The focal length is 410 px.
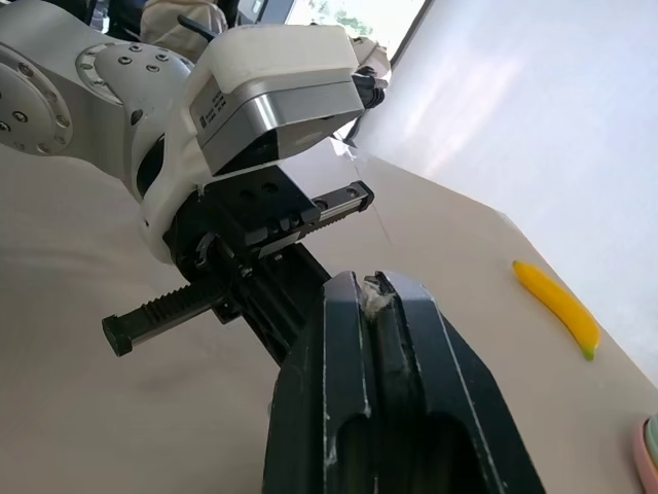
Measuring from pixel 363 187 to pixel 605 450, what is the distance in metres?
0.353

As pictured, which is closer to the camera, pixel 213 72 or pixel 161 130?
pixel 213 72

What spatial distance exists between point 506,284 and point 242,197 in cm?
49.9

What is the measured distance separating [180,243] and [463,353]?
0.412 ft

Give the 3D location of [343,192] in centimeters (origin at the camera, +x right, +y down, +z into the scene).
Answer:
(0.9, -2.4, 18.2)

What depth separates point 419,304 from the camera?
76 millimetres

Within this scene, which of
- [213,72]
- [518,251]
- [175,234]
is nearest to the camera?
[213,72]

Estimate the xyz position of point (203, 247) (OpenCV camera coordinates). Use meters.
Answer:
(-0.047, 0.000, 0.160)

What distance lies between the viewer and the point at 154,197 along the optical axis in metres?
0.159

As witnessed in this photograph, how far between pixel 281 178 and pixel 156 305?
6.8 cm

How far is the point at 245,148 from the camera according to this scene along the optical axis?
4.50 inches

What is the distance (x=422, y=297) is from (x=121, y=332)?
0.110 meters

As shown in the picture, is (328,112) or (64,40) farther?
(64,40)

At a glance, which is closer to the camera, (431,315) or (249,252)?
(431,315)

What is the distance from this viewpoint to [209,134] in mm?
125

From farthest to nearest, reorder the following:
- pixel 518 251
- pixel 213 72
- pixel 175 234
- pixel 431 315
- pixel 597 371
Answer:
pixel 518 251
pixel 597 371
pixel 175 234
pixel 213 72
pixel 431 315

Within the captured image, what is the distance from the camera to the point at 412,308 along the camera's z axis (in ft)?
0.246

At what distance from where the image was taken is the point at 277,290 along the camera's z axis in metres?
0.150

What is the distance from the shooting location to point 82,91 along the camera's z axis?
0.177m

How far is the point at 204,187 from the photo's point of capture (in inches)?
5.91

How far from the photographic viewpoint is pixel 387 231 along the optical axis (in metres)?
0.502

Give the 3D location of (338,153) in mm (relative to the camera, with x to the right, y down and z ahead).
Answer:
(24, -146, 637)

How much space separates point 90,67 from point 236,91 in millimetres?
122
